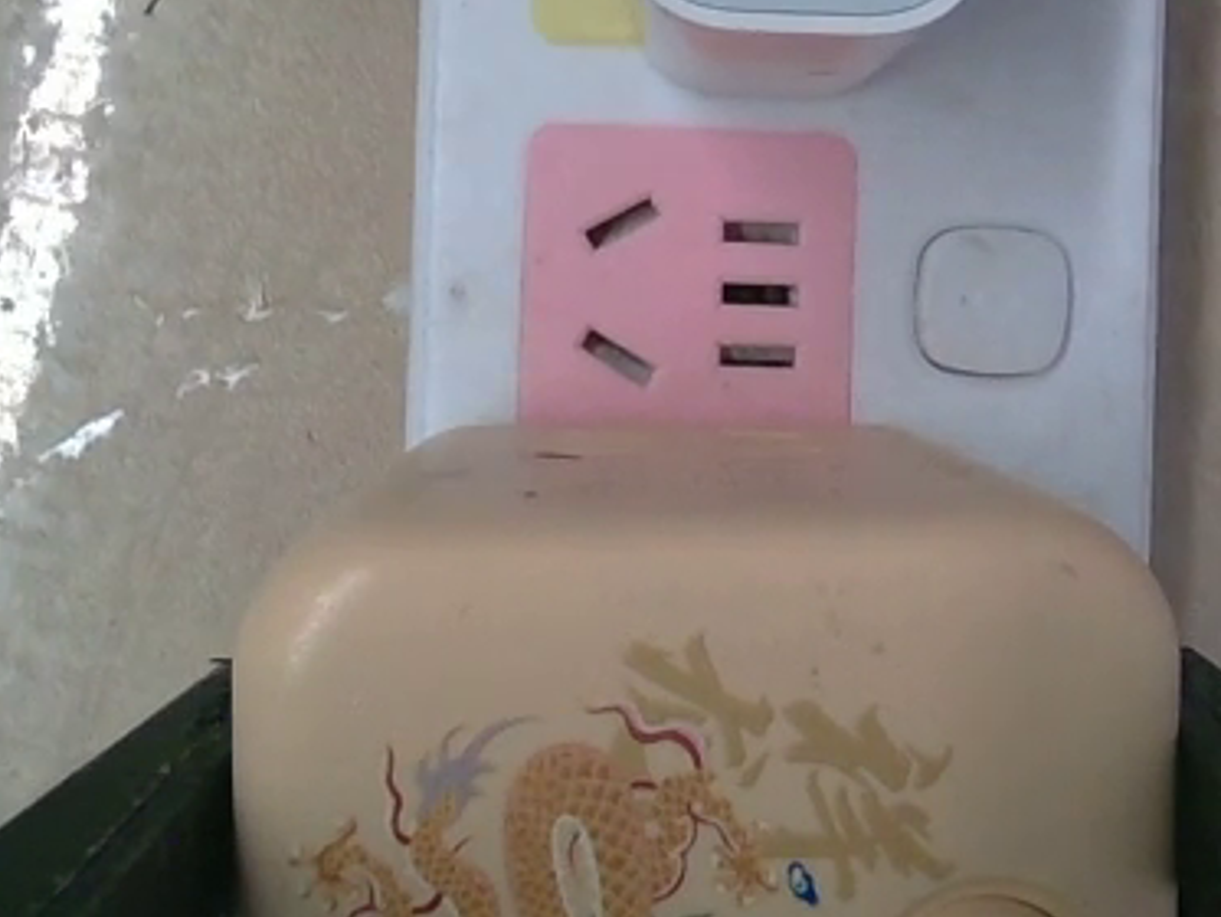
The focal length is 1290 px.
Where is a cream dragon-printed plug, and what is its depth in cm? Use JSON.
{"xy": [679, 754], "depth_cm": 7.5}
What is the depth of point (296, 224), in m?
0.165
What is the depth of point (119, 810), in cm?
7.0
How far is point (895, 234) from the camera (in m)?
0.152
